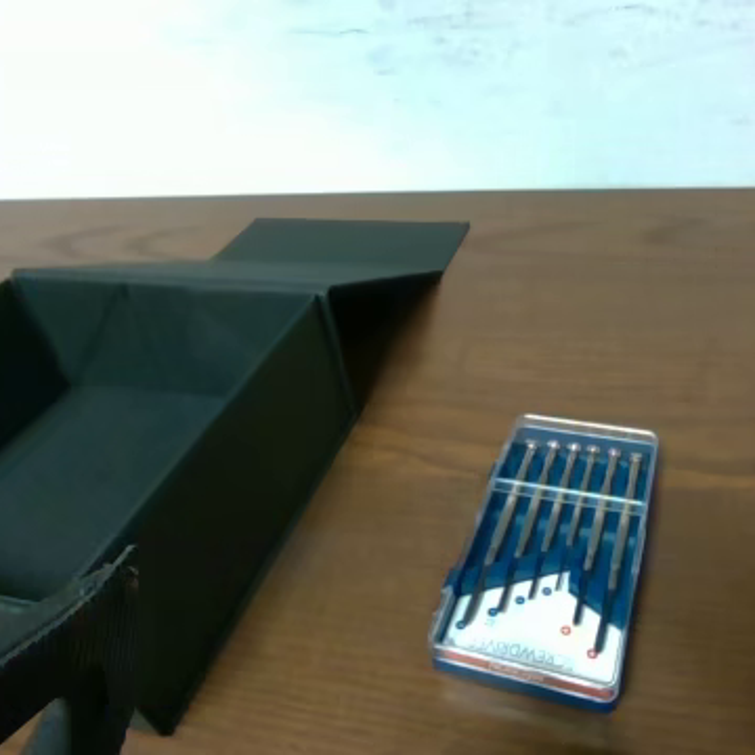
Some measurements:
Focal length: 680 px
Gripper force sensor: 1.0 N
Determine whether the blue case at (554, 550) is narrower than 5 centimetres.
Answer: no
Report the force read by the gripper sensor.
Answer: 1.0 N
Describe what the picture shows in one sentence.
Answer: An open black box sits on a brown wooden table beside a clear-lidded blue case holding six small screwdrivers, with part of a dark gripper at the lower left.
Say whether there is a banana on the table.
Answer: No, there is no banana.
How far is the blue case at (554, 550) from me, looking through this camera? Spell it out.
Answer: twenty-nine centimetres
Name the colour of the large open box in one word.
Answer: Black
